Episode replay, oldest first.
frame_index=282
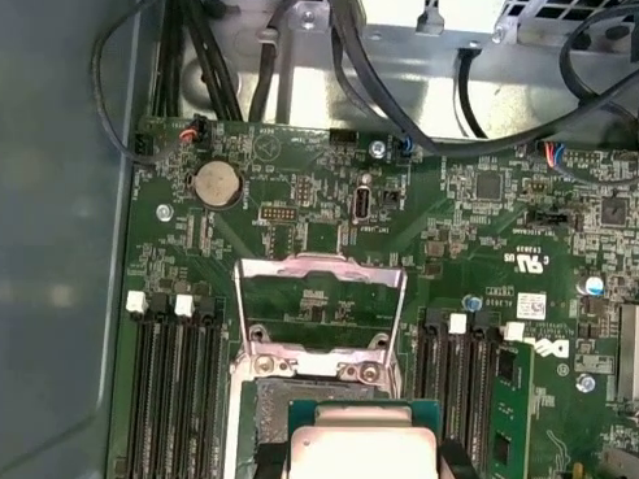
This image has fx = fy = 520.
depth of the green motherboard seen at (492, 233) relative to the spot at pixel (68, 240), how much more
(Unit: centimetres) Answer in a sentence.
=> It's 4 centimetres deeper.
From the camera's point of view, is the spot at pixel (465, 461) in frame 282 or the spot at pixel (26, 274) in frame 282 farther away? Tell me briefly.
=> The spot at pixel (26, 274) in frame 282.
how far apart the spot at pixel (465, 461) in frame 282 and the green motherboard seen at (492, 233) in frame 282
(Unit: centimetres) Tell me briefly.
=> roughly 12 centimetres
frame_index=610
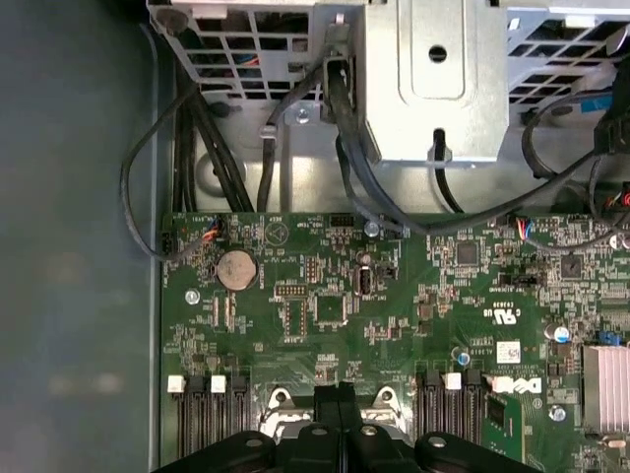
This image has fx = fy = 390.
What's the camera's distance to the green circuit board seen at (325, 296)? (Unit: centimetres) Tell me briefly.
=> Maybe 21 centimetres.
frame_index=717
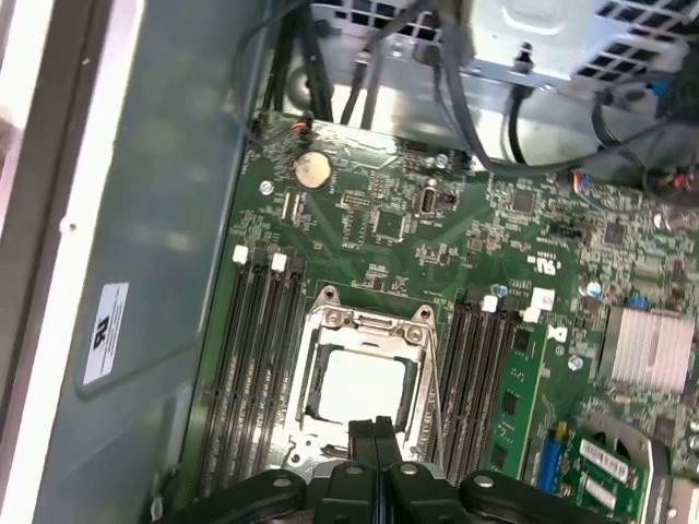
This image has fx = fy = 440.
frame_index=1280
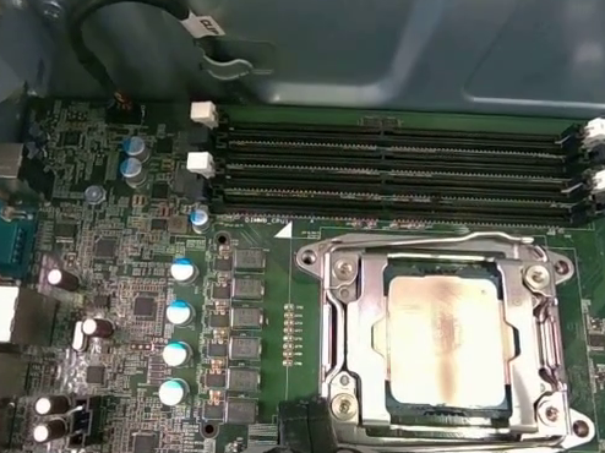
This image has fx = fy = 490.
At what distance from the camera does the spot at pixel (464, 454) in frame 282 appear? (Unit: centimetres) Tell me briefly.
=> Approximately 14 centimetres.
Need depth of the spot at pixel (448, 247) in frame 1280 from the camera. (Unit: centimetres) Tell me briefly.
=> Close to 18 centimetres.
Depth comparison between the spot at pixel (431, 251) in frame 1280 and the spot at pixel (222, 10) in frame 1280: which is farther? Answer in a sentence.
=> I'd go with the spot at pixel (431, 251) in frame 1280.
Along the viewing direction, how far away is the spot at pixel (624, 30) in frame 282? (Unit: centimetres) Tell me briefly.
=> Somewhere near 25 centimetres.
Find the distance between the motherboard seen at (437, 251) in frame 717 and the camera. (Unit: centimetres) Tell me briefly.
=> Somewhere near 25 centimetres.
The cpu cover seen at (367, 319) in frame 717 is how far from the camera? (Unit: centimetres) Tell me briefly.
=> Estimated at 24 centimetres.
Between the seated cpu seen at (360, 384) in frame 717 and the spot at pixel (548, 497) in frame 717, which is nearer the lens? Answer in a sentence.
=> It looks like the spot at pixel (548, 497) in frame 717 is nearer.
